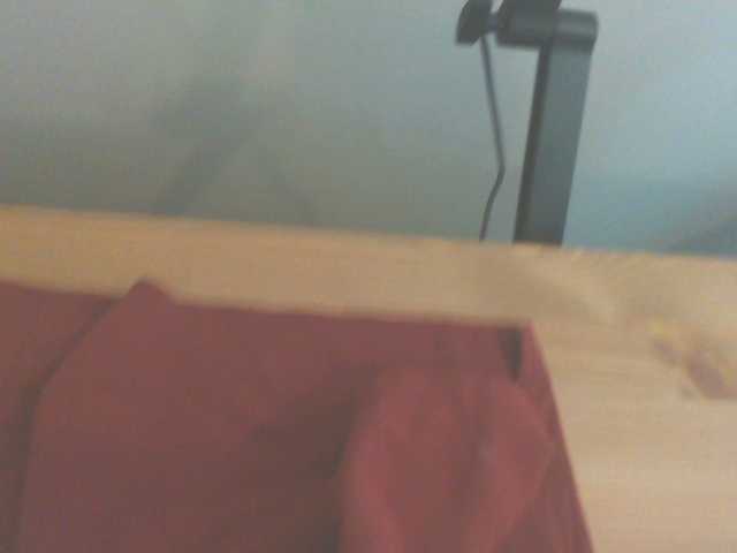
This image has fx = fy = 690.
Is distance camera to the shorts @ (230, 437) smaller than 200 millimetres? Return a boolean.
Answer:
false
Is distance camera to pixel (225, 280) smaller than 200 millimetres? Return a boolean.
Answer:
false
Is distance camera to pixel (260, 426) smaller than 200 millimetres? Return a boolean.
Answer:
false
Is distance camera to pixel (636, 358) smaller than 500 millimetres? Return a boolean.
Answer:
true
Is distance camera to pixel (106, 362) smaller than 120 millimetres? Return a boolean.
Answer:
false
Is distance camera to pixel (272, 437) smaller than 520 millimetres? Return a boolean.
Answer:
true
